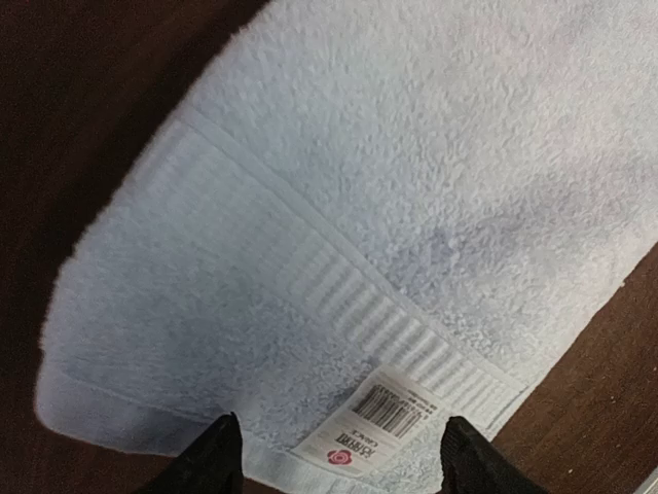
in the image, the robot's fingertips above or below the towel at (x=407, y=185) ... Below.
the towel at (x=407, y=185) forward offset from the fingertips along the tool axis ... 1.4 inches.
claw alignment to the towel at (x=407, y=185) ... Right: 0.7 inches / up: 2.6 inches.
